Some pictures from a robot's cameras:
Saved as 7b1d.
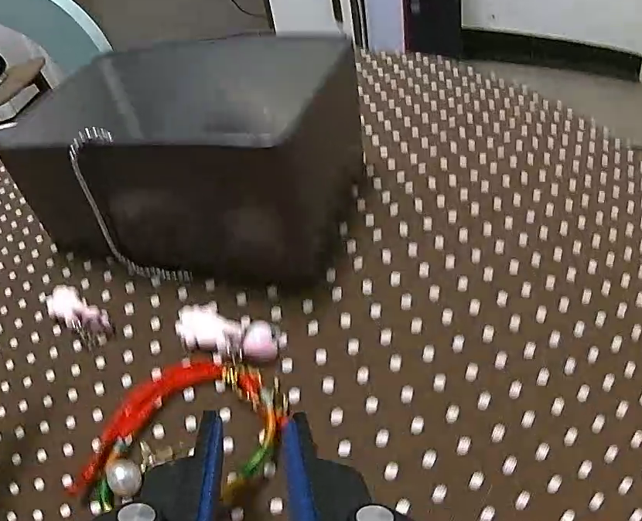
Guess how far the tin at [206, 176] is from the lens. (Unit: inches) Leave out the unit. 5.7
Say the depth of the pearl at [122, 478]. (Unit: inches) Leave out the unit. 5.0
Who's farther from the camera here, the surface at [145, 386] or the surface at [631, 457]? surface at [145, 386]
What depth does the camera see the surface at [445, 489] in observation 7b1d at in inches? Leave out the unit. 4.9
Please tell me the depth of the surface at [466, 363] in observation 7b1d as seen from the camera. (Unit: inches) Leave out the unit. 6.1
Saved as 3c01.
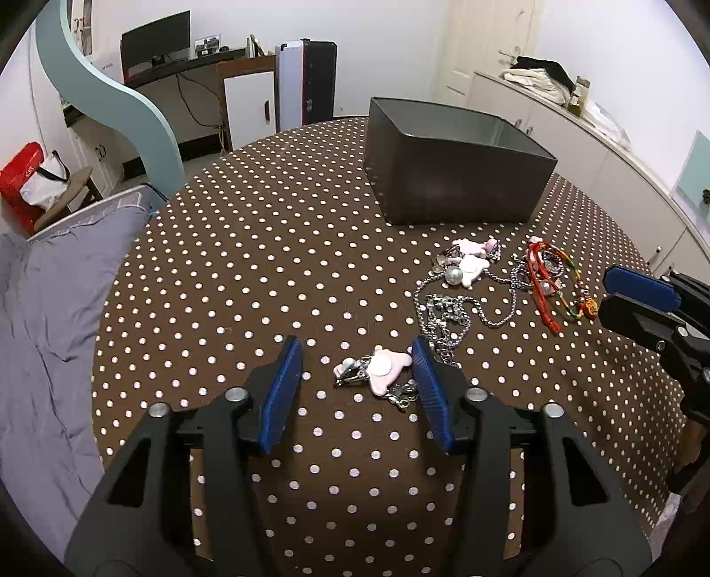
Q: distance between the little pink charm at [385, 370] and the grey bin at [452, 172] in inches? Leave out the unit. 4.9
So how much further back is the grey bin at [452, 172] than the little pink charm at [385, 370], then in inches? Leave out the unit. 1.9
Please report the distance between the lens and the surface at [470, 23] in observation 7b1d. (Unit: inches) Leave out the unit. 73.3
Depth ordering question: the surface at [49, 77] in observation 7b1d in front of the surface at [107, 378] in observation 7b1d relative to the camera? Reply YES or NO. NO
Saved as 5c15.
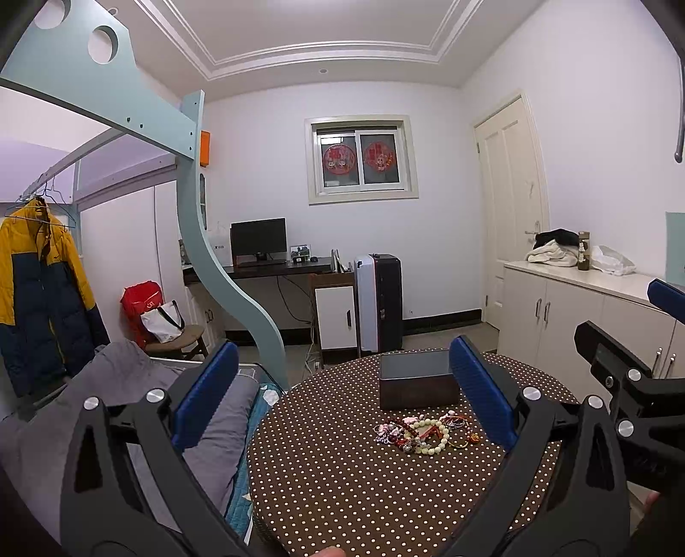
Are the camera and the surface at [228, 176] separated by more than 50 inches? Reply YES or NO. YES
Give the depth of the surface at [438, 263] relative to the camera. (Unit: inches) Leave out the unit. 93.7
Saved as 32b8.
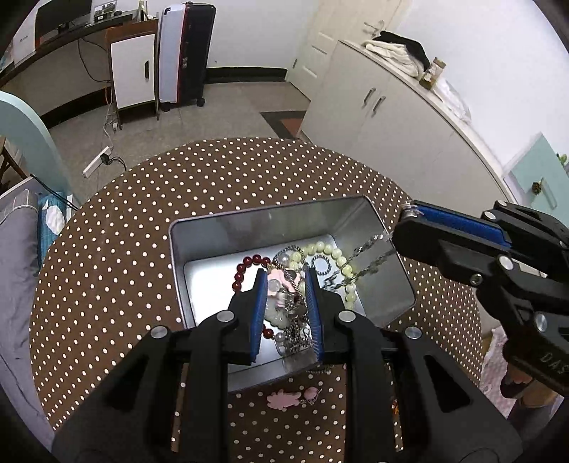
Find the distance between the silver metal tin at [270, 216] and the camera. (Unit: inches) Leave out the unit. 5.4
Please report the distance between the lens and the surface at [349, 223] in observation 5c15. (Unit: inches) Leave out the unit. 91.5
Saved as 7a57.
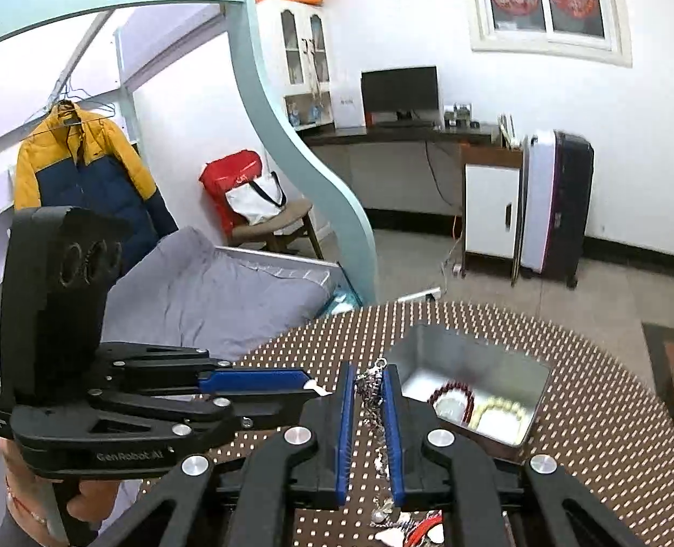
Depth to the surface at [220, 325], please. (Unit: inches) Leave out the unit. 32.1
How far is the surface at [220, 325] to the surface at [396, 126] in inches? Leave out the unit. 62.5
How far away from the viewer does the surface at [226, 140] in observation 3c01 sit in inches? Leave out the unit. 52.0
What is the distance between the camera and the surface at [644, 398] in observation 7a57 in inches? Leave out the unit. 8.7
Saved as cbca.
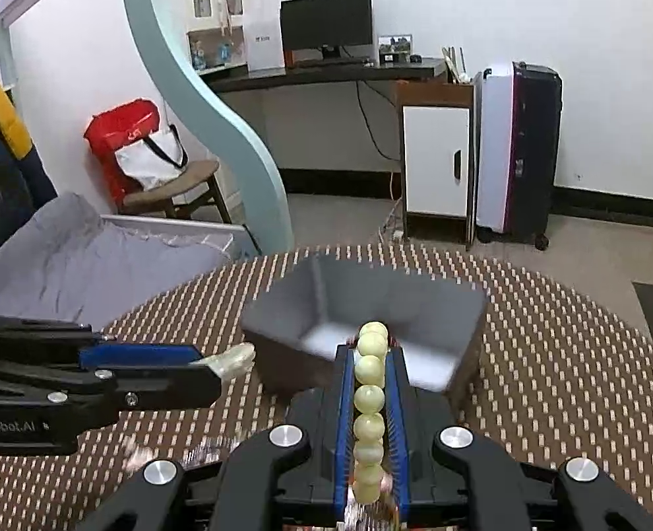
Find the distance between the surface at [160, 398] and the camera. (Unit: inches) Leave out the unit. 5.4
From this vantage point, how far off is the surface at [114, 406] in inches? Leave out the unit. 4.8
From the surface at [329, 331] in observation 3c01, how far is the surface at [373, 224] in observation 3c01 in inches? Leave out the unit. 3.3
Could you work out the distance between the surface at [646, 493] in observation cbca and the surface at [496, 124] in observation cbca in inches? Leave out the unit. 59.3
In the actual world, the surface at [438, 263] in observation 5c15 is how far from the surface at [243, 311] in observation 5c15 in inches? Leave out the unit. 76.7
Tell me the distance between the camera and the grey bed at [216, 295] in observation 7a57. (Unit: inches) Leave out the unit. 36.6
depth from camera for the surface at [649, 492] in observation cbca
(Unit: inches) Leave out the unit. 6.2
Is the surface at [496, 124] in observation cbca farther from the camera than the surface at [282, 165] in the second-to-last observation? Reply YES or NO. YES
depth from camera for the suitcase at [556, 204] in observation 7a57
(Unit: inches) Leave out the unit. 51.3
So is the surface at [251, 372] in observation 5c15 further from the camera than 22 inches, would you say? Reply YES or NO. YES
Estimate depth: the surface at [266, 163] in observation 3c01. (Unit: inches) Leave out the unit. 9.0
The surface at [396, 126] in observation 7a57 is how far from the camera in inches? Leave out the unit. 73.0
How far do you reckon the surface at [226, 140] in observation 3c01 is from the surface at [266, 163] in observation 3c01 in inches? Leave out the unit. 57.0
